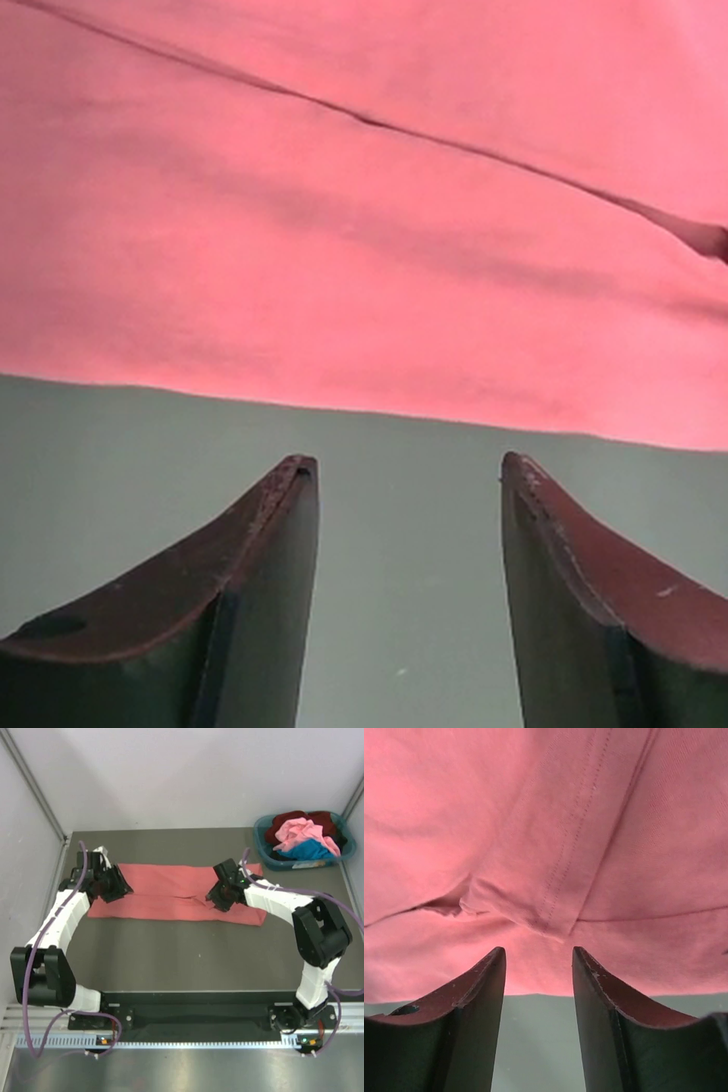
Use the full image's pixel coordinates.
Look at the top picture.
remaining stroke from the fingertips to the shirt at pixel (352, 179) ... 0.140 m
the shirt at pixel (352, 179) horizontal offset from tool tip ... Left 0.019 m
